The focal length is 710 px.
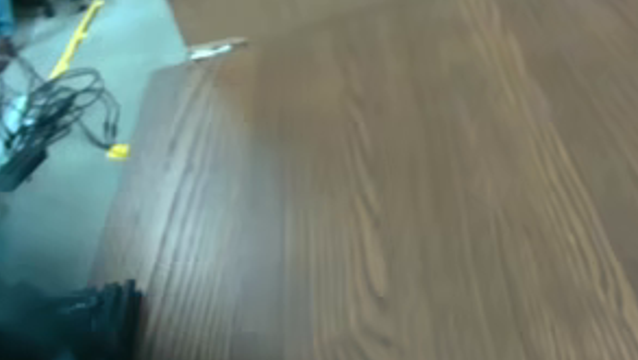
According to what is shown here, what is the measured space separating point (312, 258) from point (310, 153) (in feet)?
0.469

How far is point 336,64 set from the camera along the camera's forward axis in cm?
80.6

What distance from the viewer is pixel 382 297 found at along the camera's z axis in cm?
52.0

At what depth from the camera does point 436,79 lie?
72.7cm

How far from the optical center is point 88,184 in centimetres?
239.7

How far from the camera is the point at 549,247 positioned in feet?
1.690

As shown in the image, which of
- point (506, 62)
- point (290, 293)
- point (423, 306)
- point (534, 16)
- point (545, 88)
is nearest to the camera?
point (423, 306)

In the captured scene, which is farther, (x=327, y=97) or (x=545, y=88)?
(x=327, y=97)

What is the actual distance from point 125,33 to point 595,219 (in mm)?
3079

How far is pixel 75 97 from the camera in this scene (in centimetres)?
294.0

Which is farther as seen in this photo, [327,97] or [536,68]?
[327,97]

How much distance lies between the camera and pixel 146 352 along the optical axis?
1.763 feet

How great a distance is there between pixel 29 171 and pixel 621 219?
2424 millimetres

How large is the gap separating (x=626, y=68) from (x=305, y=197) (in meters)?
0.316

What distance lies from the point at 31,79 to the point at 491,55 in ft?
9.448

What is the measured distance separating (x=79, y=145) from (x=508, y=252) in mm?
2346

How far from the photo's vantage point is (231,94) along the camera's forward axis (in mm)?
814

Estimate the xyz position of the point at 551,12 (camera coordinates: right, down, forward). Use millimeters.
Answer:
(248, -178, 771)

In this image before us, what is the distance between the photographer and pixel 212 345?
527 mm

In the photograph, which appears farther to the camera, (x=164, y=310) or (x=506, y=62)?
(x=506, y=62)

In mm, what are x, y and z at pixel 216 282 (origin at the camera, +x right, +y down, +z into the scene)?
(-84, 85, 579)

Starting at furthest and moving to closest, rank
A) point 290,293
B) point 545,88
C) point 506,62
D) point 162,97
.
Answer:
1. point 162,97
2. point 506,62
3. point 545,88
4. point 290,293

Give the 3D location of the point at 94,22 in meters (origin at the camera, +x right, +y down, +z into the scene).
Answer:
(-1.103, -0.767, 3.517)
